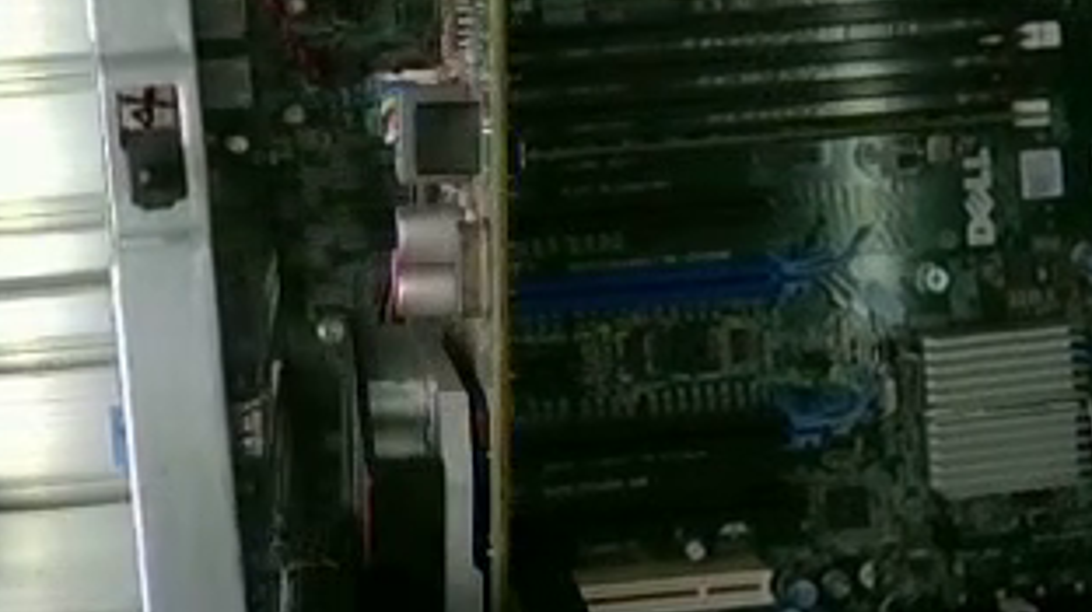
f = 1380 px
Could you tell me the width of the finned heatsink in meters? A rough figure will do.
0.04 meters.
